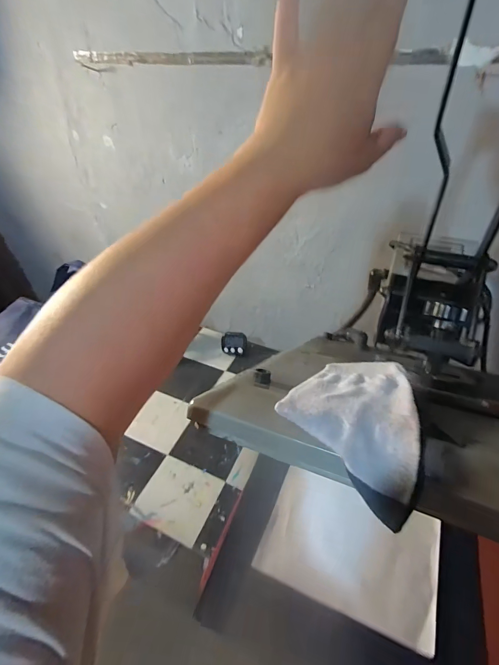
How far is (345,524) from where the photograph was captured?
0.469 m

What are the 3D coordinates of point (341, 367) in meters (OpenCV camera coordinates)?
(0.094, 0.036, 0.357)

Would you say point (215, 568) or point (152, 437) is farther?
point (152, 437)

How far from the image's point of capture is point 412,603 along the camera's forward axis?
1.334 feet

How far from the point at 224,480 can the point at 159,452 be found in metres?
0.154

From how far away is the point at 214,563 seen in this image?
1.468 feet

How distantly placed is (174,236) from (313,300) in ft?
2.348

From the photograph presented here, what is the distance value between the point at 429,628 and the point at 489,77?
28.97 inches

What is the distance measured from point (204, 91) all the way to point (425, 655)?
95.4 cm

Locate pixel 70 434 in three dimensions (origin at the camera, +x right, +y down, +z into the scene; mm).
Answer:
(-87, 49, 169)

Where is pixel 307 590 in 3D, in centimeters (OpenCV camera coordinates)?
(7.0, 31.5, 42.5)

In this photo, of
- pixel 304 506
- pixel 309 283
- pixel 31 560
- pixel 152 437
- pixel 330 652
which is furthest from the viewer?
pixel 309 283

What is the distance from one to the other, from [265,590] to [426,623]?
18.3cm

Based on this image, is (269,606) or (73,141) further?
(73,141)

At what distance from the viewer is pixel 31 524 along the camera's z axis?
0.496ft

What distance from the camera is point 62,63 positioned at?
31.84 inches

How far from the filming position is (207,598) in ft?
1.381

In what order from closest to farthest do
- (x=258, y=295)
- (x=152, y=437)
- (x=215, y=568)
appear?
(x=215, y=568), (x=152, y=437), (x=258, y=295)

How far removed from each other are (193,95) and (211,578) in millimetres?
855

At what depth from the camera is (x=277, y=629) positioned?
0.403 metres

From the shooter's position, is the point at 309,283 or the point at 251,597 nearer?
the point at 251,597

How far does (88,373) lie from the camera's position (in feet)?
0.583

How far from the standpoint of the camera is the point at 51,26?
0.756 metres
